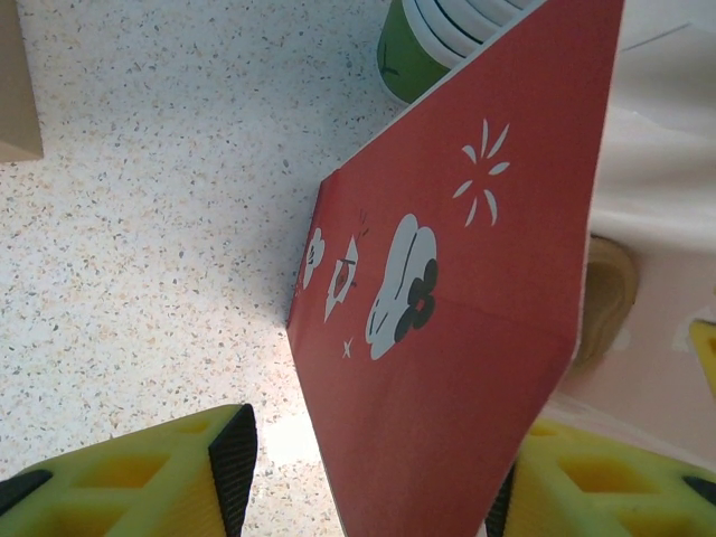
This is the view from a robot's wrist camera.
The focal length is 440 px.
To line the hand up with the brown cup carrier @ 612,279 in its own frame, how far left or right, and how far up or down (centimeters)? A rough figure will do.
16 centimeters right and 6 centimeters down.
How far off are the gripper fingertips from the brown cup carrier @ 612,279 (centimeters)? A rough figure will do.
About 26 centimeters.
